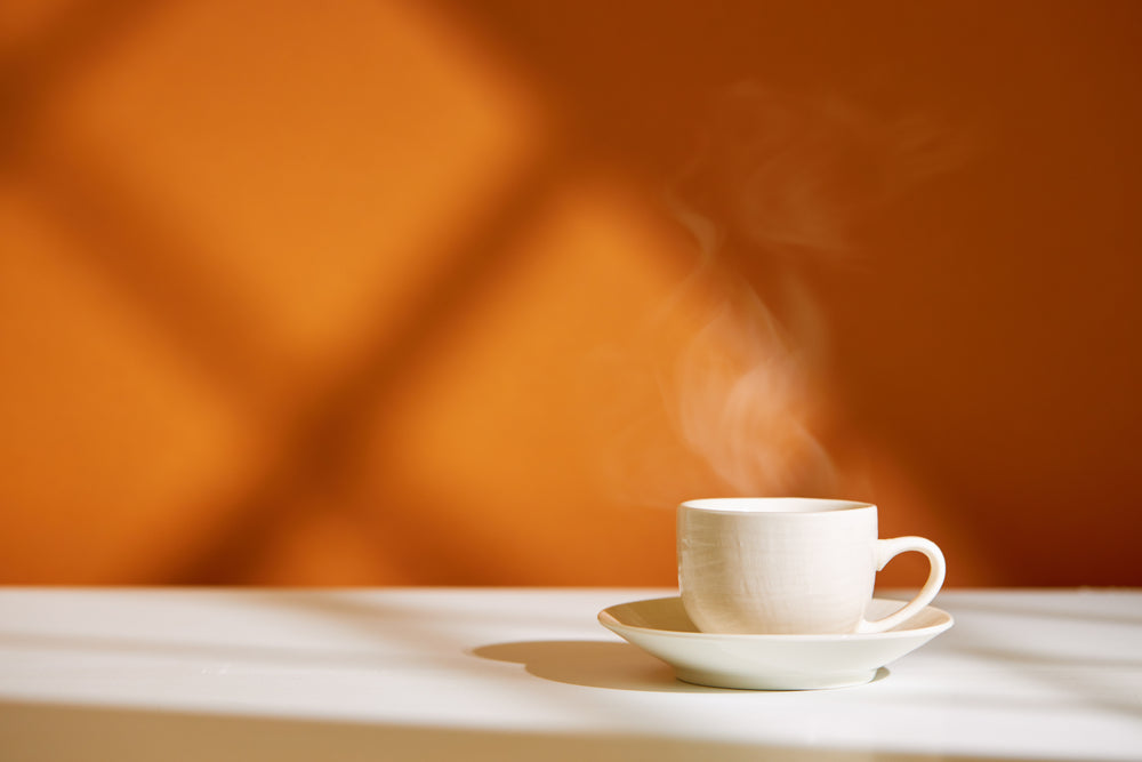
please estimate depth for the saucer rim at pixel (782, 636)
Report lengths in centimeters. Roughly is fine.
~66 cm.
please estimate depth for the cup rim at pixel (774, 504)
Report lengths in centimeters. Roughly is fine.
~75 cm.
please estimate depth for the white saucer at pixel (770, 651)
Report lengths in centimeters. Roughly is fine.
~66 cm.
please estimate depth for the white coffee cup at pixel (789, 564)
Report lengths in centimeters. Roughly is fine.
~67 cm.
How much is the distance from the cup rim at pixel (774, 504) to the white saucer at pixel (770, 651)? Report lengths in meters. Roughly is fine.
~0.10 m.
